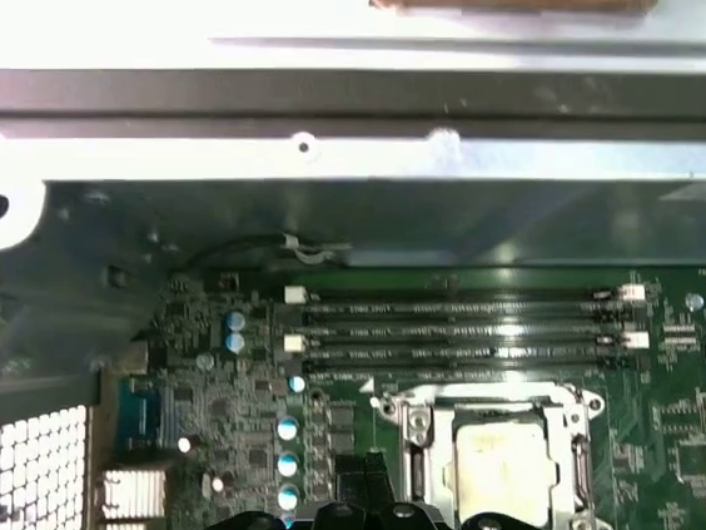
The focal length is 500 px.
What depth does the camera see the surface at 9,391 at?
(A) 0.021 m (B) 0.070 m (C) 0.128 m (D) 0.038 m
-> C
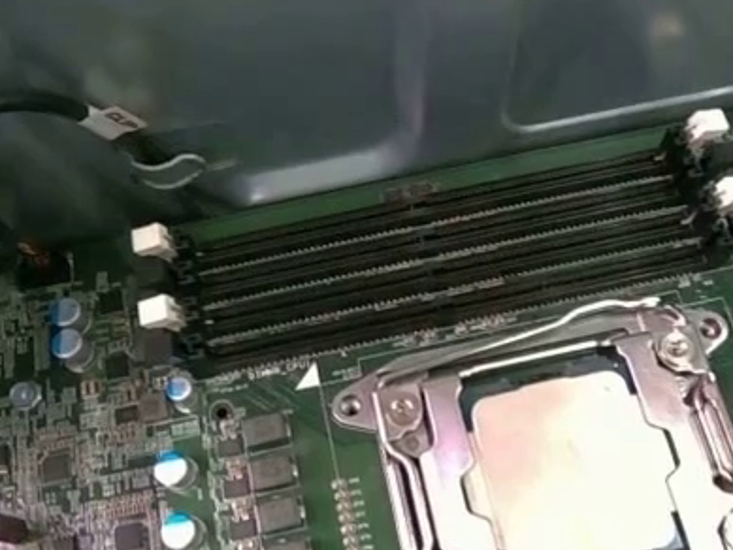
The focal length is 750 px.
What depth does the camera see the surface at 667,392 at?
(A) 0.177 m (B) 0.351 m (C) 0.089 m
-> A
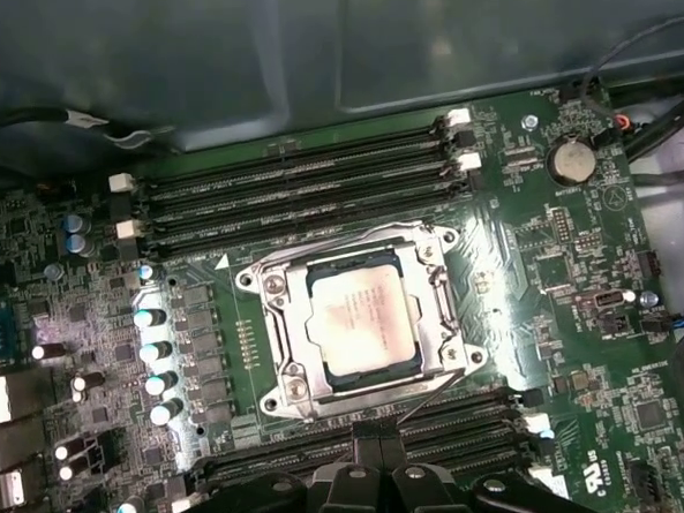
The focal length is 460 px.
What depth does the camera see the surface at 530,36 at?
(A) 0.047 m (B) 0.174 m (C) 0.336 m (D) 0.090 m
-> B
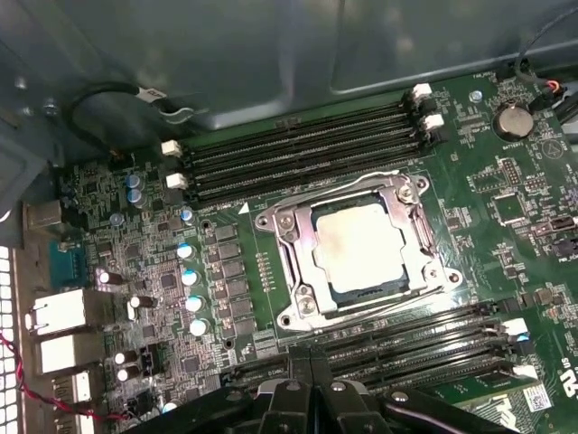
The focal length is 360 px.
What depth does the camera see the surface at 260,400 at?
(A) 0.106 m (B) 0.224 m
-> A
